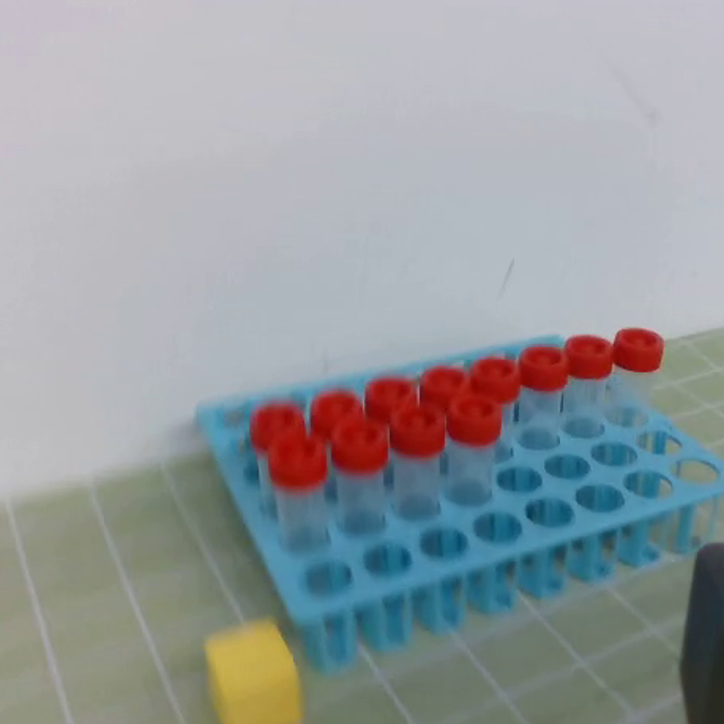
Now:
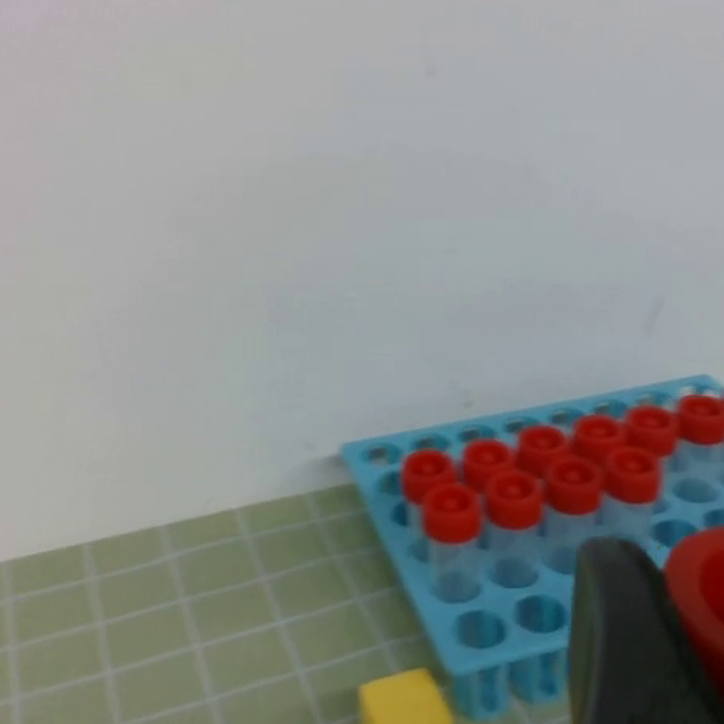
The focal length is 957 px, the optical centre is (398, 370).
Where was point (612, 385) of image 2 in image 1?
[466, 347]
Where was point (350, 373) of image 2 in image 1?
[201, 336]
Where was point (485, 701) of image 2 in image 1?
[332, 651]
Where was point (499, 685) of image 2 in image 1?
[347, 634]
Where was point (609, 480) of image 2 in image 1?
[452, 425]
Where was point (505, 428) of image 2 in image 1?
[360, 384]
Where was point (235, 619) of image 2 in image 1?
[81, 588]
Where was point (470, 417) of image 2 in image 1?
[329, 376]
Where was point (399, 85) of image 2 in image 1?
[238, 38]
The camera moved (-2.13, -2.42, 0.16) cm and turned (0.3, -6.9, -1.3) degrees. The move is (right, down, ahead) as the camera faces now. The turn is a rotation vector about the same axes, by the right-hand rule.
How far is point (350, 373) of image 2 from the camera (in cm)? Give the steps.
In image 1: (201, 336)
Lens distortion: small
With the camera's turn undone = (201, 336) rotated by (-0.3, 6.9, 1.3) degrees = (320, 338)
Disparity in y = 338 - 373 = -35 px
Pixels from centre = 338 - 370 = -32 px
Depth = (focal length * move down - pixels from centre * move ahead) / disparity = (957 * (-2.42) - (-32) * 0.16) / (-35) = (-2315.94 - (-5.12)) / (-35) = -2310.82 / (-35) = 66.0 cm
